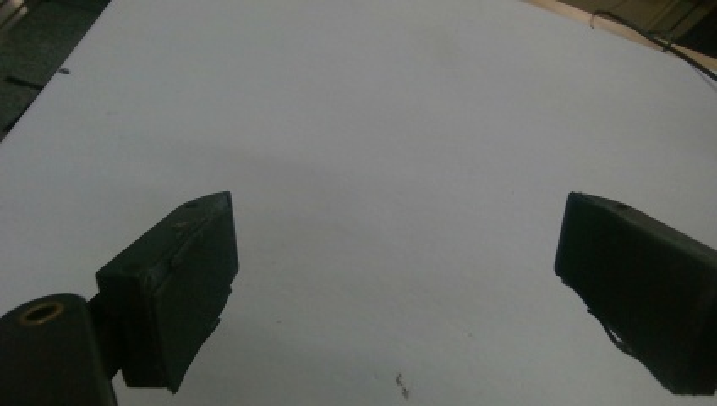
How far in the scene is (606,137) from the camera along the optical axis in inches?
11.03

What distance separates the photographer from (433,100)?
0.783ft

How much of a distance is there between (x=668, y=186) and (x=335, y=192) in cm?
26.1

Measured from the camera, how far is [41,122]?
5.73 inches

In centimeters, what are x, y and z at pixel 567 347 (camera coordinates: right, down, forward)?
(9.6, 6.6, 16.5)

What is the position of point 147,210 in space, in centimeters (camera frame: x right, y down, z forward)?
(-7.9, 0.3, 13.8)

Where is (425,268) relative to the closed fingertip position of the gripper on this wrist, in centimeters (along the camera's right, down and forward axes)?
(2.0, 2.3, 5.2)

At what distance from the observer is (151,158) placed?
0.497ft

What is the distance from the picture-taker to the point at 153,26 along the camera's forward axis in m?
0.198

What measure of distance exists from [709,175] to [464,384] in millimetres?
305

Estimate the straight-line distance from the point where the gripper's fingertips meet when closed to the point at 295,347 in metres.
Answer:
0.056

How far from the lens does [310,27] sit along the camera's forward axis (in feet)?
0.793

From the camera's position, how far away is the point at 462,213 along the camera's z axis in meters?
0.190

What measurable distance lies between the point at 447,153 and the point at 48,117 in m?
0.191

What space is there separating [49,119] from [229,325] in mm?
113

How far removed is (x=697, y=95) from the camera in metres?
0.378

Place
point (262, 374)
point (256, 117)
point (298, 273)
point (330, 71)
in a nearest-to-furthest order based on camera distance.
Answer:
point (262, 374) → point (298, 273) → point (256, 117) → point (330, 71)

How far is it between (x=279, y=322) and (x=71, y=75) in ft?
0.484

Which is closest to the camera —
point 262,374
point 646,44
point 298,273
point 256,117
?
point 262,374

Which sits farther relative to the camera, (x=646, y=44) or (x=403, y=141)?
(x=646, y=44)

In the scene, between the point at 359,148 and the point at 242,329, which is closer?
the point at 242,329

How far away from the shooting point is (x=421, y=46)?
0.892 feet

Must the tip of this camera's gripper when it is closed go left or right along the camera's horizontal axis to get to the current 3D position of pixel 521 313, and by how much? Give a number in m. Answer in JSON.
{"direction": "right", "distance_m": 0.065}

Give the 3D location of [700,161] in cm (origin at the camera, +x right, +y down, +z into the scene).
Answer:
(28.8, -3.4, 30.4)

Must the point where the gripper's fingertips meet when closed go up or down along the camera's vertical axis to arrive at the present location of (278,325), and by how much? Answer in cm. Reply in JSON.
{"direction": "down", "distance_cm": 3.7}

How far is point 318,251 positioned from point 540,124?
20.0 cm
